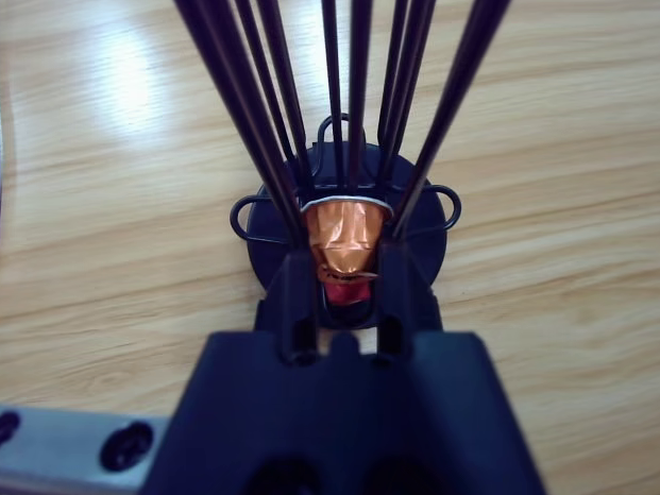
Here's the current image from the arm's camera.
- Pixel 136,180 or pixel 498,326, farther from camera?
- pixel 136,180
- Camera distance of pixel 575,455?
- 14.4 centimeters
- Which one is deeper in the image, pixel 257,279 or pixel 232,141?
- pixel 232,141
- What's the distance from my viewpoint to pixel 174,204?
- 19.3 centimeters
- distance from pixel 575,455 to pixel 257,279?
- 18.3 centimeters
- Give the 3D distance separating pixel 174,204 and pixel 232,141.
- 5.3 centimeters
- How far is pixel 493,183 from where the picture was taken?
- 19.1 centimeters
